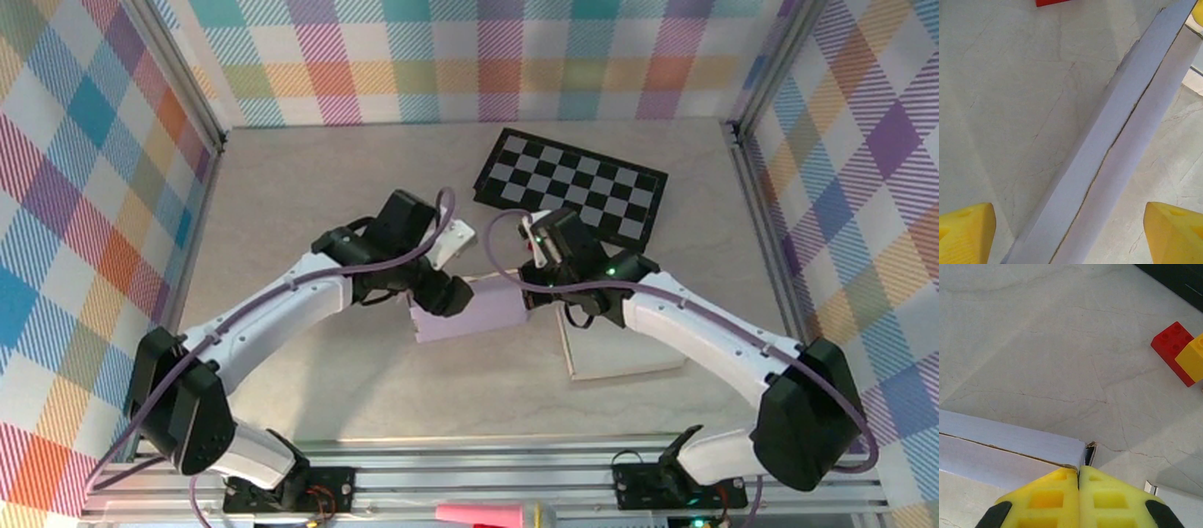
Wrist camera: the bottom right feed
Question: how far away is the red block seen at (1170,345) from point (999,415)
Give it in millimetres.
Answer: 205 millimetres

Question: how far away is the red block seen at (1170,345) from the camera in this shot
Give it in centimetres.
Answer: 22.2 centimetres

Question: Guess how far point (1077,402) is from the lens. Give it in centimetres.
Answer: 24.5 centimetres

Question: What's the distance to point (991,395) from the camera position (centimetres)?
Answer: 26.2 centimetres

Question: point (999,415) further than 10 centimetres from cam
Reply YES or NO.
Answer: YES

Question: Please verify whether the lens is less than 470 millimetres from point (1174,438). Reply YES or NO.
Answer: YES

